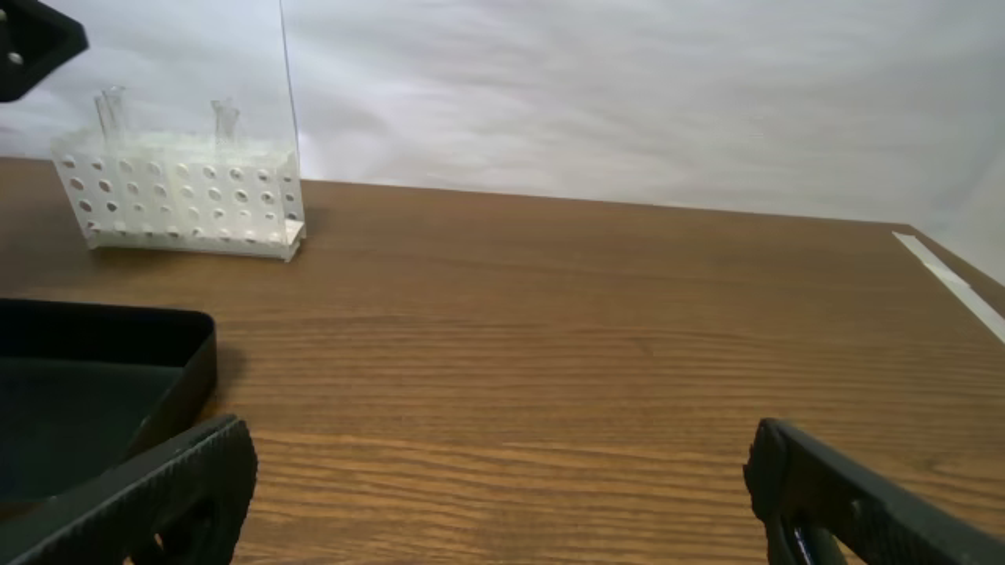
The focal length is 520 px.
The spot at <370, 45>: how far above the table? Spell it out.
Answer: Sixteen centimetres
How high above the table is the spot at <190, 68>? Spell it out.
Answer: Twelve centimetres
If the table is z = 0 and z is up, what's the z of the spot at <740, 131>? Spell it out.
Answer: Ten centimetres
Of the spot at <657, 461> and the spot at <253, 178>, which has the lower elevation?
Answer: The spot at <657, 461>
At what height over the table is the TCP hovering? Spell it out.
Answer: Seventeen centimetres
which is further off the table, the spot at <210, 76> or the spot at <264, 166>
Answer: The spot at <210, 76>
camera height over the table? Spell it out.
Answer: Twenty-five centimetres
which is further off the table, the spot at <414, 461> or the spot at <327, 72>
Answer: The spot at <327, 72>
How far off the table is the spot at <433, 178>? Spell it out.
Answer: Two centimetres
